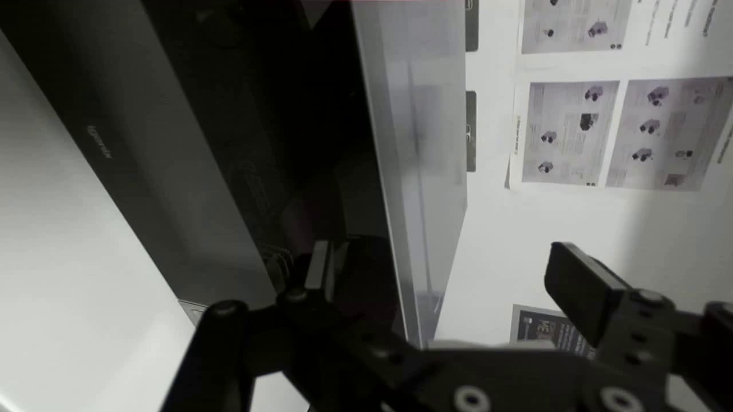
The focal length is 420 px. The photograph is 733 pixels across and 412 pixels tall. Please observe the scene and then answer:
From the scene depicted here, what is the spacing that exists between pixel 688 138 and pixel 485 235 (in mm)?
333

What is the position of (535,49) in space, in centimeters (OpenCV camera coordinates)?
(22.3, -20.9, 55.7)

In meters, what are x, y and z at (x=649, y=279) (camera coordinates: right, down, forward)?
(0.485, 0.126, 0.724)

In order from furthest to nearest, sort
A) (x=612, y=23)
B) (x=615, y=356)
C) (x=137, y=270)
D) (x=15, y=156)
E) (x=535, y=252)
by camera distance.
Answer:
1. (x=535, y=252)
2. (x=612, y=23)
3. (x=137, y=270)
4. (x=15, y=156)
5. (x=615, y=356)

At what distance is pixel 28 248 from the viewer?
30.8 cm

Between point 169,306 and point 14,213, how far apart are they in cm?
17.5

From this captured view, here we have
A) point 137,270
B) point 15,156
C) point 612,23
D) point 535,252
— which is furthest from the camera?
point 535,252

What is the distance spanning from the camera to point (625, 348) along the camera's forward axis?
3.52 inches

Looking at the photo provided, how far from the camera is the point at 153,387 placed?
1.417 ft

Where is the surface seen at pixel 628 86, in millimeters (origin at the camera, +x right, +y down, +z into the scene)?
(342, -159, 550)

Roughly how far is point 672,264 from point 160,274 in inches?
29.91

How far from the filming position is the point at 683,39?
503 millimetres

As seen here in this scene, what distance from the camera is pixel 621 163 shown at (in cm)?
61.7

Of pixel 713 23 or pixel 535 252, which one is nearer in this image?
pixel 713 23

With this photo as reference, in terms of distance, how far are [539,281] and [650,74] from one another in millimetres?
416

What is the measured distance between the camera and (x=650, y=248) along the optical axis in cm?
68.6

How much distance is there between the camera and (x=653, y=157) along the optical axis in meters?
0.598

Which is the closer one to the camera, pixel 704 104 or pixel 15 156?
pixel 15 156

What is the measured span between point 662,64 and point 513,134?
0.198m

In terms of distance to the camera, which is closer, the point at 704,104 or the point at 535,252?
the point at 704,104

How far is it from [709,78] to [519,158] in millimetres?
246

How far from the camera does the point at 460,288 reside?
0.885m

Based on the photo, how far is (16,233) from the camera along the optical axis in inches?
11.78
